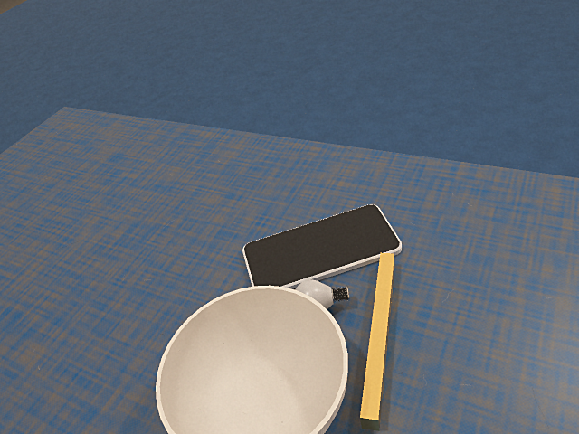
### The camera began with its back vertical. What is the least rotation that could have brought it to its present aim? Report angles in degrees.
43

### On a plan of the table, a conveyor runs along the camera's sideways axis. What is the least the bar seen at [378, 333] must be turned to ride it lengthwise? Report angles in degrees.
77

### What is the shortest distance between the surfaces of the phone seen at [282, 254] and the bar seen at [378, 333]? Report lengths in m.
0.005

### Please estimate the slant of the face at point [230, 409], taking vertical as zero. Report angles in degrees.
81

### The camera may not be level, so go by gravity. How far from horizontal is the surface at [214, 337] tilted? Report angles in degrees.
62

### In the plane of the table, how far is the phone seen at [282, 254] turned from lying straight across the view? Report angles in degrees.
15

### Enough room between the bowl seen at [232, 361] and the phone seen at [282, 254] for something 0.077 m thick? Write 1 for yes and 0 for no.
0

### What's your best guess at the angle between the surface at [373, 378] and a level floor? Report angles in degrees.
0

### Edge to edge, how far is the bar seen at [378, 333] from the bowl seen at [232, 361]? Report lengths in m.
0.018

